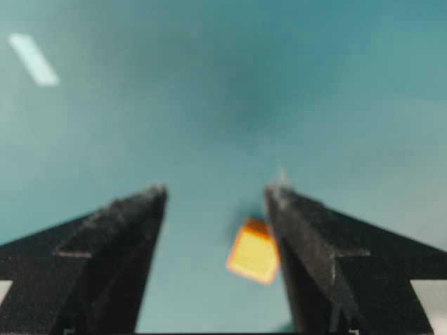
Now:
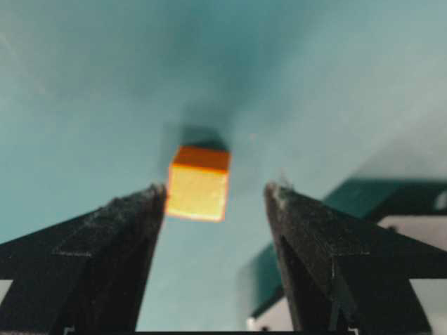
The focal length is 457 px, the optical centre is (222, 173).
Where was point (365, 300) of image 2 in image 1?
on the gripper
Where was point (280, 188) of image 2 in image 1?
on the gripper
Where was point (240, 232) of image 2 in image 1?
[276, 286]
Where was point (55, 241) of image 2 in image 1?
on the gripper
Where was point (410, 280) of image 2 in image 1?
on the gripper
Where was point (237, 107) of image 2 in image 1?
[298, 183]
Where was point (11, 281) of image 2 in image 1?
on the gripper
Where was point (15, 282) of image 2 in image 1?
on the gripper
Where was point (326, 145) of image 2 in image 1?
hidden
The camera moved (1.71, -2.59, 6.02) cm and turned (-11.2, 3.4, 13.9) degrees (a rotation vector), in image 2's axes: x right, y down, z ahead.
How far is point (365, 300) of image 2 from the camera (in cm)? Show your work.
In image 1: it moves with the camera, so can't triangulate
Depth by eye: about 7.7 cm
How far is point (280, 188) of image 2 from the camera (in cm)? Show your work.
In image 1: it moves with the camera, so can't triangulate
Depth by eye: about 14.1 cm
